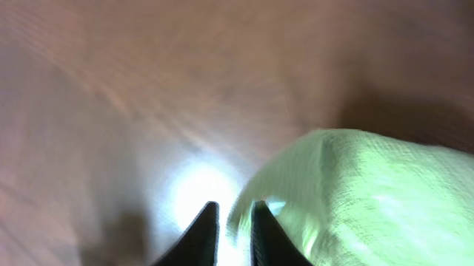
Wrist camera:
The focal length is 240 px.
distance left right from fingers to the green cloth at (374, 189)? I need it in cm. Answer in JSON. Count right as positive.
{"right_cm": 12.5}
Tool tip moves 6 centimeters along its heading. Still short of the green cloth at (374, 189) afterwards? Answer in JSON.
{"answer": true}
